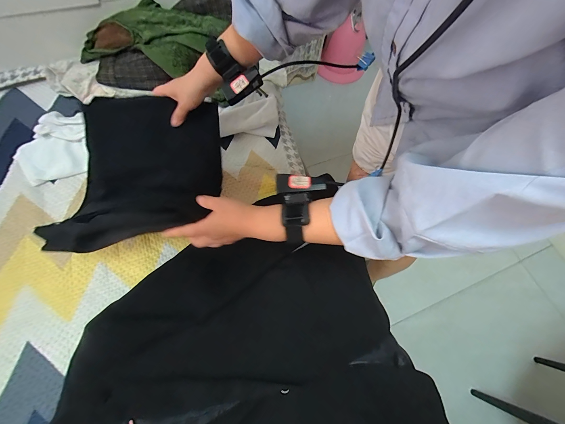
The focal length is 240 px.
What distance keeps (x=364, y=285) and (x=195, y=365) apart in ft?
1.309

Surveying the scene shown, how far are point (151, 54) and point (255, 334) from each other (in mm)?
712

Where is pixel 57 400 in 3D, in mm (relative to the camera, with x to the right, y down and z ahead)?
(-430, 361, 466)

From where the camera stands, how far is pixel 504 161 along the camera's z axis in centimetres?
16.6

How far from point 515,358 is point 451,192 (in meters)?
1.397

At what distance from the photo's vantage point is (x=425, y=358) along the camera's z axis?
1018mm

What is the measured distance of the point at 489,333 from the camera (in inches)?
44.07

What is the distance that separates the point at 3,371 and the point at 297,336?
0.582m

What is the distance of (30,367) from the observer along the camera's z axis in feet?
1.576

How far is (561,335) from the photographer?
1098 millimetres

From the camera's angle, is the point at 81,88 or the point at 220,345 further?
the point at 81,88

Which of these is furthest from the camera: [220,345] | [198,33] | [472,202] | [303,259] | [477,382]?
[477,382]

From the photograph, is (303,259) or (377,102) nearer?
(377,102)

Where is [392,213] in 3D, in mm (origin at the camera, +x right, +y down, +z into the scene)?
(113, 2, 250)

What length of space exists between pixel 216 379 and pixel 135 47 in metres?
0.825

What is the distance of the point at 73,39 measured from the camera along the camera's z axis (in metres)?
0.756

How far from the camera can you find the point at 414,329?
3.560 feet

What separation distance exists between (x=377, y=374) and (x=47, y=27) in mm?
1217

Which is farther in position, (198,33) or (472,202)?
(198,33)

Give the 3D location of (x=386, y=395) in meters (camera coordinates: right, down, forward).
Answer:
(0.208, 0.368, 0.488)

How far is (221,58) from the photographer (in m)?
0.385

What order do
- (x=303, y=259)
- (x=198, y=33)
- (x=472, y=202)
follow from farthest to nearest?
(x=198, y=33) > (x=303, y=259) > (x=472, y=202)

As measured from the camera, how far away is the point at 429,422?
0.490 metres
